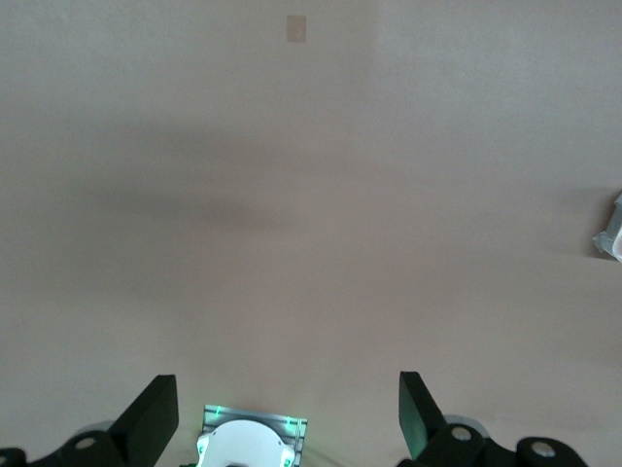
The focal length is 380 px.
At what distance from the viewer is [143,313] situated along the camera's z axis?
630 millimetres

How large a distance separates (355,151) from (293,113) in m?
0.097

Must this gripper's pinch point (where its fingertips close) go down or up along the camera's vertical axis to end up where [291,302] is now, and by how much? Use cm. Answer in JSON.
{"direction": "down", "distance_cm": 4.2}

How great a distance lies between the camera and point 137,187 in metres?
0.551

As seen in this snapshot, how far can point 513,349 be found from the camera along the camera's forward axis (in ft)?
2.054

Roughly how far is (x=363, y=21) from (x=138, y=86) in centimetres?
30.5

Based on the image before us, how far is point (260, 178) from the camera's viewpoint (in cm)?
53.8

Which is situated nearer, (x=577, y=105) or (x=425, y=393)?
(x=425, y=393)

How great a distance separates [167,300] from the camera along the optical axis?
2.029 feet

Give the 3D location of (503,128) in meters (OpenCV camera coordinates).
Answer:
(0.254, -0.146, 0.501)

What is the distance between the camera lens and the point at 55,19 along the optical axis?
475mm

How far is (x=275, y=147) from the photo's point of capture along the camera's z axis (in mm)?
522

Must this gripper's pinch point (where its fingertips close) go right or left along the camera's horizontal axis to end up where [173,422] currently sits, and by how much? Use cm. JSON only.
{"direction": "left", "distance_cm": 4.4}

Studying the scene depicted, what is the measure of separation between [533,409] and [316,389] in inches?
15.41

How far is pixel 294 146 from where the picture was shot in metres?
0.520

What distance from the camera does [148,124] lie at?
517mm

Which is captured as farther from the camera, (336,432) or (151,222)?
(336,432)

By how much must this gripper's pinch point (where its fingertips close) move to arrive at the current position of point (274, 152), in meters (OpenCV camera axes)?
(-0.045, -0.181, 0.360)

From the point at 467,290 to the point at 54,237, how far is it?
654 millimetres

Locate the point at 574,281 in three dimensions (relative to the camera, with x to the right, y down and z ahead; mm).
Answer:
(403, 68, 577)

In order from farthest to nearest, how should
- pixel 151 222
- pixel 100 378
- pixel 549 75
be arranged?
pixel 100 378
pixel 151 222
pixel 549 75

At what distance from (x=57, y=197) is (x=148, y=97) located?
21.3 centimetres

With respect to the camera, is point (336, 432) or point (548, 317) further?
point (336, 432)

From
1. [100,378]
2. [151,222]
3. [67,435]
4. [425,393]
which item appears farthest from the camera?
[67,435]

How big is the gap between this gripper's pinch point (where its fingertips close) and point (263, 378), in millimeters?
546

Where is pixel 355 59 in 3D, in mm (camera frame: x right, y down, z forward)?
(52, -226, 477)

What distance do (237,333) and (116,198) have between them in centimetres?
28.6
